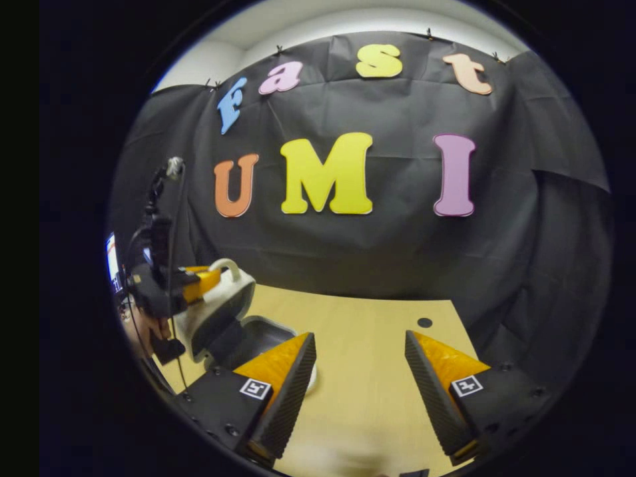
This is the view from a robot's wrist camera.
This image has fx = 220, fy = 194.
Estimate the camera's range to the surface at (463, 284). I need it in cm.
68.8 cm

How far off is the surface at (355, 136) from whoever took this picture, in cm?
69.3 cm

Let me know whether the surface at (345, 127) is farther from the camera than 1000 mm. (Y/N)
N

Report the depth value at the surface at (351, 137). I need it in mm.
700 mm

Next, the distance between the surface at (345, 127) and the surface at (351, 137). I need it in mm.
54 mm

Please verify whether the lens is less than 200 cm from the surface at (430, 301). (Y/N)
Y

